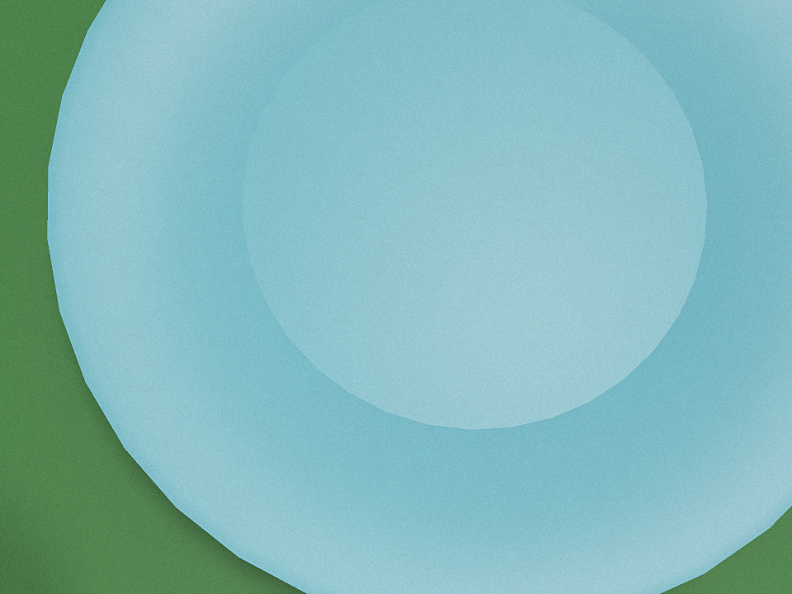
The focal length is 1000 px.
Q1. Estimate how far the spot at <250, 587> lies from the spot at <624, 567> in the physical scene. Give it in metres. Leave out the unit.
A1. 0.079

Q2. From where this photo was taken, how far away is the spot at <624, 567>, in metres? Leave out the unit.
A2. 0.200

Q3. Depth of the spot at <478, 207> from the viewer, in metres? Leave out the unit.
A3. 0.226

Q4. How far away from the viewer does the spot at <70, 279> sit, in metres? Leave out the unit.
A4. 0.211

